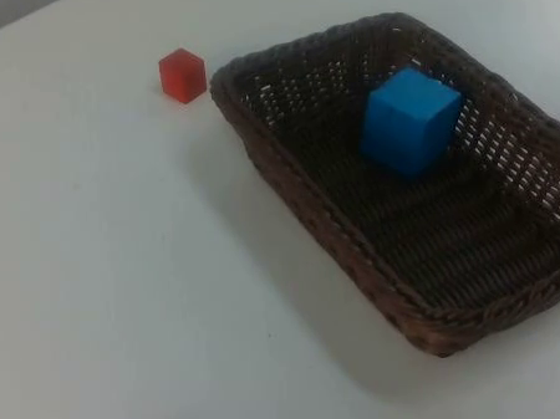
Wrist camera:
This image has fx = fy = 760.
[request] which is bigger, the red block at (183, 76) or the big blue block at (412, 112), in real life?
A. the red block
B. the big blue block
[reply] B
[request] How must the big blue block at (412, 112) translate in the camera frame (left/right, up/down, forward/back) to arrive where the brown wicker basket at (523, 218) is?
A. 0.081 m to the left, 0.073 m down, 0.011 m forward
B. 0.081 m to the right, 0.073 m up, 0.011 m forward
C. 0.081 m to the right, 0.073 m down, 0.011 m forward
D. 0.081 m to the left, 0.073 m up, 0.011 m forward
[reply] C
[request] In the picture, is the brown wicker basket at (523, 218) further left or further right than the red block at (183, 76)?
A. right
B. left
[reply] A
